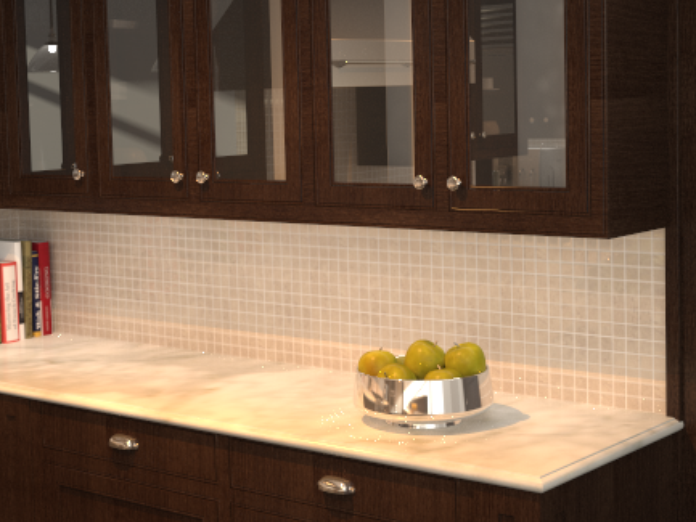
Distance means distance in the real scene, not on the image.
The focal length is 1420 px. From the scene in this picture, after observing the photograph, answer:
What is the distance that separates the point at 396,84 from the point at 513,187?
385 millimetres

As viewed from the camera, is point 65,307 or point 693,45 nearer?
point 693,45

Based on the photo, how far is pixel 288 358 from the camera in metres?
3.95

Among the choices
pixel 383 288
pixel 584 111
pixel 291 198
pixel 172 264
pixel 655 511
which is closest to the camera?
pixel 584 111

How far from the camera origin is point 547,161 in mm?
3049

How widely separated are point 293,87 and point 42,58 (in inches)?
37.1

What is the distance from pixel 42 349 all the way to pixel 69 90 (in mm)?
814

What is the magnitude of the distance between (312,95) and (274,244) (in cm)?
64

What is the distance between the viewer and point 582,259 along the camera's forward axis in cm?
336

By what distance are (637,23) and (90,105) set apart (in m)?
1.58

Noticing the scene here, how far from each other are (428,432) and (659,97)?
89cm

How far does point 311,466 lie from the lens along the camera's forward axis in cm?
314

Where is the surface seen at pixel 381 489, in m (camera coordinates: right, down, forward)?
(0.07, 0.48, 3.03)

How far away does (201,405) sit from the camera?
3.44 m

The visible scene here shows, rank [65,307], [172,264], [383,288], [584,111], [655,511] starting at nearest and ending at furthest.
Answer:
[584,111] → [655,511] → [383,288] → [172,264] → [65,307]

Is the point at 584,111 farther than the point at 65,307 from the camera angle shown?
No

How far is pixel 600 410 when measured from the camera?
3.33 m

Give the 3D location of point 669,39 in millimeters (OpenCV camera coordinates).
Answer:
(704, -488, 3146)

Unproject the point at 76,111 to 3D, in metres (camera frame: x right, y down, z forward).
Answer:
(-0.76, -0.42, 3.94)

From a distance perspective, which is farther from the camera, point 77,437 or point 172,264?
point 172,264

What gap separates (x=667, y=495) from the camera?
3.25 m

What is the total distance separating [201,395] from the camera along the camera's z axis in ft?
11.7

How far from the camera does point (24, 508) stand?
12.4ft
